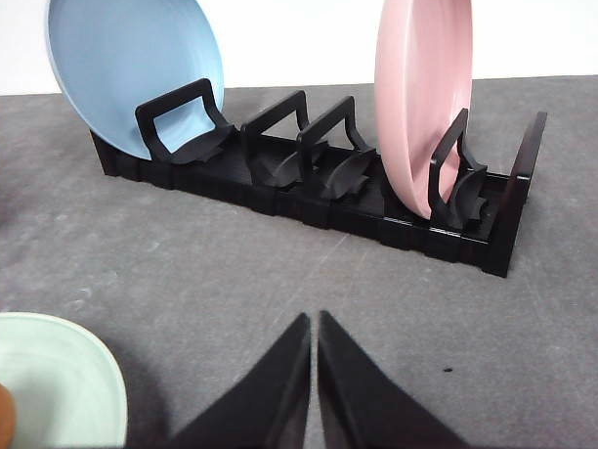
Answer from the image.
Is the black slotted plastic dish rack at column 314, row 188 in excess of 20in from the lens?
No.
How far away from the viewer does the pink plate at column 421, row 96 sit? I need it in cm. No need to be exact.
36cm.
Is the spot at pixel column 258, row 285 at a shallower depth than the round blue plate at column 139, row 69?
Yes.
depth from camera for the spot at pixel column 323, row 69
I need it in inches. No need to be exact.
27in.
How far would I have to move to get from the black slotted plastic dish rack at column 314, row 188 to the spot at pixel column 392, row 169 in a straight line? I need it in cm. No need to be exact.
10cm.
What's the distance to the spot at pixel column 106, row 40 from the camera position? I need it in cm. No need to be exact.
43cm.
